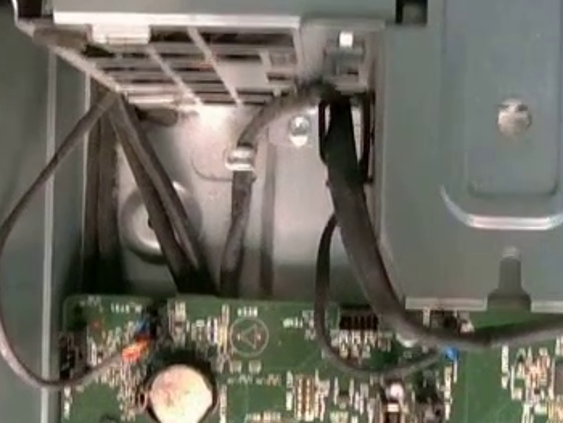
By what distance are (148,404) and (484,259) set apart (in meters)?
0.12

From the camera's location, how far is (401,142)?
0.12 meters

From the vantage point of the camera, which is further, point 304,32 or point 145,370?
point 145,370

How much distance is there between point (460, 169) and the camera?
11.7 centimetres

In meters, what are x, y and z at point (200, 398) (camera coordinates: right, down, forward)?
(-0.025, 0.058, 0.196)

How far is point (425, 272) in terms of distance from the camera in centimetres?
11.7

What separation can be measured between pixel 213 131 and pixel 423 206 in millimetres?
118

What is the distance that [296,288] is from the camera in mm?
215

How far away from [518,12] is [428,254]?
48 mm

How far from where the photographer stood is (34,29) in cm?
13.3

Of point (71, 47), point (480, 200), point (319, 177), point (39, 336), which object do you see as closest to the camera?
point (480, 200)

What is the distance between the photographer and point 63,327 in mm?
204

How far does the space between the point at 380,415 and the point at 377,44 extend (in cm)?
12.0

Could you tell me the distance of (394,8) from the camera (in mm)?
122

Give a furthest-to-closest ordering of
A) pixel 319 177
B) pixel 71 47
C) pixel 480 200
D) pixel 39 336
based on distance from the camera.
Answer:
pixel 319 177 → pixel 39 336 → pixel 71 47 → pixel 480 200

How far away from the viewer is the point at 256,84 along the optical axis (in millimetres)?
177

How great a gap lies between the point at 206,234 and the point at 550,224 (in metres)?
0.13

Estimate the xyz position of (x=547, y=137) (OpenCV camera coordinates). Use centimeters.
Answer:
(5.0, -1.4, 11.6)

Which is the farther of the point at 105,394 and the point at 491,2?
the point at 105,394

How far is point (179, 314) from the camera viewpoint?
0.668 ft

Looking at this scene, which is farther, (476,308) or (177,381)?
(177,381)

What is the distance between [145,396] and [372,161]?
11.1 cm

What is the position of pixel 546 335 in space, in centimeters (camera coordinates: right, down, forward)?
(8.0, 3.8, 18.7)
